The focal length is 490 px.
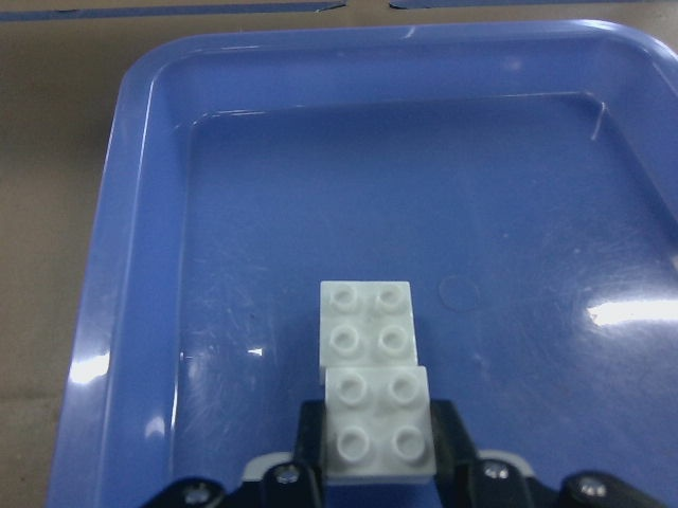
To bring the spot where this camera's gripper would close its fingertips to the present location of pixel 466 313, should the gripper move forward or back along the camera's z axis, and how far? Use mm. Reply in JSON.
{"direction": "forward", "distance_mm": 32}

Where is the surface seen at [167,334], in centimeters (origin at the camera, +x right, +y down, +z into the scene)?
(-6.5, 3.1, 17.9)

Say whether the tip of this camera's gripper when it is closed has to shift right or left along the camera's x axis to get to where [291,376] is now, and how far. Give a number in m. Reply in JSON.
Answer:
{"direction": "left", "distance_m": 0.030}

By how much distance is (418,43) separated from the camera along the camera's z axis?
241 millimetres

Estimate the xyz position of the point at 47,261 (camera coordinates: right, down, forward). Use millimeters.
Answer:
(-122, 5, 200)

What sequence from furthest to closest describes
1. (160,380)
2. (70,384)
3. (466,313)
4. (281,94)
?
(281,94) → (466,313) → (160,380) → (70,384)

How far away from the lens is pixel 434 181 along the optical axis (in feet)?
0.752

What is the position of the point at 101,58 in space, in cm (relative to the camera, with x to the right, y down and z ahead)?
(-13.7, -10.8, 27.5)

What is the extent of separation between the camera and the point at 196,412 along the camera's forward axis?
167 mm

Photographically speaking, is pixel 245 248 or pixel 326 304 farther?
pixel 245 248

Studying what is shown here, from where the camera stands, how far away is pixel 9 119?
246mm

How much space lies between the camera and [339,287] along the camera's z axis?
0.563 ft

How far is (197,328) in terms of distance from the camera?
184 millimetres

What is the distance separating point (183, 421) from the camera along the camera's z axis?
16.5 centimetres

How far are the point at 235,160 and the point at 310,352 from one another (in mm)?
104

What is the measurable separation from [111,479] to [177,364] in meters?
0.048

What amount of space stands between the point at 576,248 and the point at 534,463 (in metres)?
0.094

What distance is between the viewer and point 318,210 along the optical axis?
0.217 metres

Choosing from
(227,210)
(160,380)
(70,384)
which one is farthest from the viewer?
(227,210)

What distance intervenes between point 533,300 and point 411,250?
2.07 inches

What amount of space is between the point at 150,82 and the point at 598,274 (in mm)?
209

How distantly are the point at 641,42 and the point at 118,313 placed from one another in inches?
10.59

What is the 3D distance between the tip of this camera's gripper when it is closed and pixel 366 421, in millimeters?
18

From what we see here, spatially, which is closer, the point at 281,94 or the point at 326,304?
the point at 326,304

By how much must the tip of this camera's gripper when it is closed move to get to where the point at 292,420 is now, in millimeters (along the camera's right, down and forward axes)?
(-29, -2, 7)

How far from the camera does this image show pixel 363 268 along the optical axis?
20.1cm
